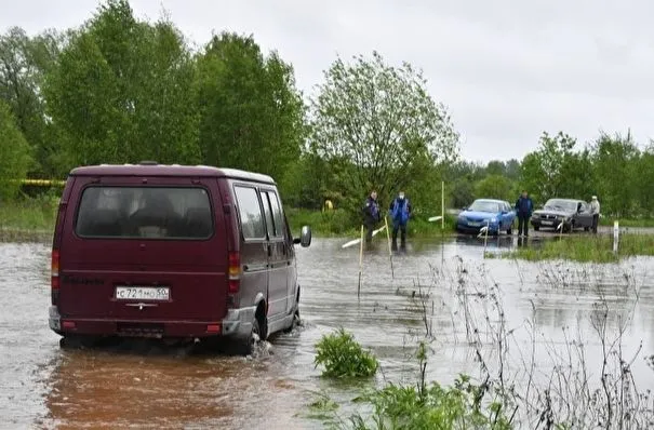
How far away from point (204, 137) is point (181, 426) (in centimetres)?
5630

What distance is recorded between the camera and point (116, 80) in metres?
57.7

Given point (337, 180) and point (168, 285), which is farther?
point (337, 180)

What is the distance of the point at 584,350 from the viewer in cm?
1555

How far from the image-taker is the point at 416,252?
123 ft

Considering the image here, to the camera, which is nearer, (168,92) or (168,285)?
(168,285)

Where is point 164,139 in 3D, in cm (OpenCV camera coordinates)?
(-708, -328, 5966)

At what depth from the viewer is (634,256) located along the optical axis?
3756cm

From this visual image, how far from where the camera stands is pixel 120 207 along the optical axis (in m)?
13.3

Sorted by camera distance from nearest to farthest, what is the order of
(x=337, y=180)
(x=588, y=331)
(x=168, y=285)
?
1. (x=168, y=285)
2. (x=588, y=331)
3. (x=337, y=180)

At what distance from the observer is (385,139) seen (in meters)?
51.3

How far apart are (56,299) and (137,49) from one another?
47535 mm

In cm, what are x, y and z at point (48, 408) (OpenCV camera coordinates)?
(-210, 146, 1030)

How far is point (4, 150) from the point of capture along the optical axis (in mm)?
58281

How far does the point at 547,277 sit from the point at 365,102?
83.6ft

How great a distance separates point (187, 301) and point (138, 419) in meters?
3.34

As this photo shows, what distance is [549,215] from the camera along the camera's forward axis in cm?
6072

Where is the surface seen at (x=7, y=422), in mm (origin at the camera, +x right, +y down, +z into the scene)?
(-2255, 1466, 9625)

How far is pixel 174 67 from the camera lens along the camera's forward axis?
62750 millimetres

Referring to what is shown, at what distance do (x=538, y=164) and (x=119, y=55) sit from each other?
25.5m

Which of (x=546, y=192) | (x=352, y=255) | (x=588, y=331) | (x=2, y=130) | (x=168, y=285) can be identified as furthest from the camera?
(x=546, y=192)

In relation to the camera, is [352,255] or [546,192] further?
[546,192]

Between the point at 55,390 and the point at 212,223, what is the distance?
2604 mm
